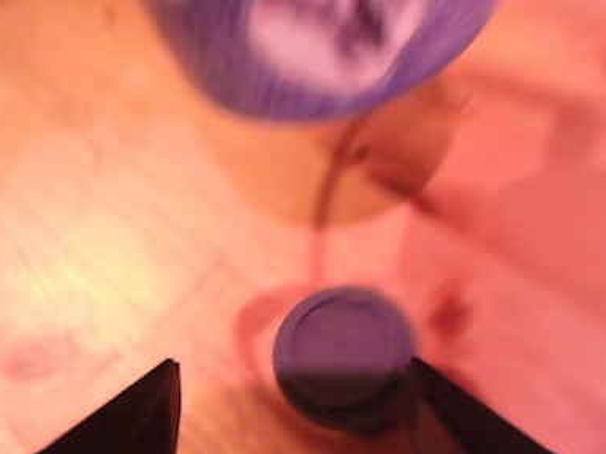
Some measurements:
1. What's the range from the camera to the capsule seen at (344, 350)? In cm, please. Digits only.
18
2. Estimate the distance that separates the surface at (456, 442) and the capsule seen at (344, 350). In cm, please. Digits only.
8
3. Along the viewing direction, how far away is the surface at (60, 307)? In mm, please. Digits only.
251
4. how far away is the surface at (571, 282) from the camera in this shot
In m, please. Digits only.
0.22
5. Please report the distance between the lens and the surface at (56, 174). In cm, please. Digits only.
29
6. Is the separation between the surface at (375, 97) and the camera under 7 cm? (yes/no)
no
